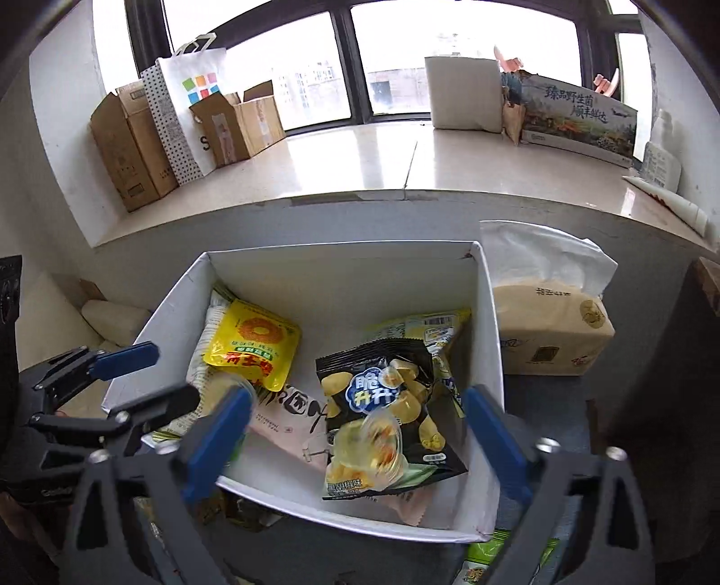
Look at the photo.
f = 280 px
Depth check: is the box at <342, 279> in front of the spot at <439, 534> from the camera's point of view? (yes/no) no
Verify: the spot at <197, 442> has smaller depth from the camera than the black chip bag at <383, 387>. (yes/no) yes
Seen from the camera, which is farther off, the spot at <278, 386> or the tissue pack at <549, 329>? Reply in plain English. Given the spot at <278, 386> and the tissue pack at <549, 329>, the farther one from the lens is the spot at <278, 386>.
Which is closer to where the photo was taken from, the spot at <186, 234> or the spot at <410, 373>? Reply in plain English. The nearer to the camera, of the spot at <186, 234> and the spot at <410, 373>, is the spot at <410, 373>.
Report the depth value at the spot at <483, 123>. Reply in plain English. The camera sees the spot at <483, 123> at a depth of 45.4 cm.
